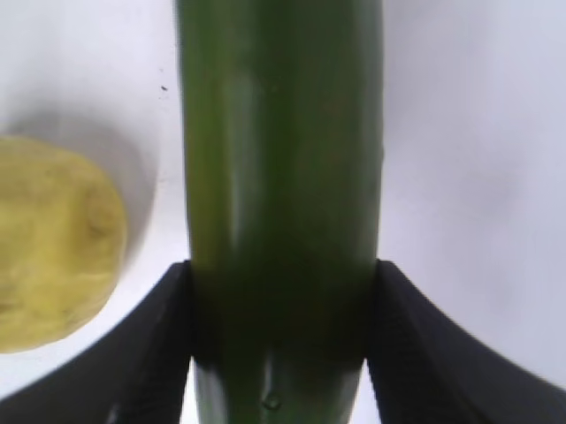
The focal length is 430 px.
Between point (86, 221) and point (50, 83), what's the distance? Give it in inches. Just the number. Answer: 2.8
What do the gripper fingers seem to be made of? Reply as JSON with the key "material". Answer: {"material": "plastic or rubber"}
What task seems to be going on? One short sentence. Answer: The gripper seems to be picking up or moving a long, dark green object.
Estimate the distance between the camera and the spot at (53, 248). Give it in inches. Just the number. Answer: 5.2
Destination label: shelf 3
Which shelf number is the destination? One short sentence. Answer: The destination is shelf 3.
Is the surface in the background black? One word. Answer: No
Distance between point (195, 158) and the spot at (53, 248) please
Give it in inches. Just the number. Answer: 2.6
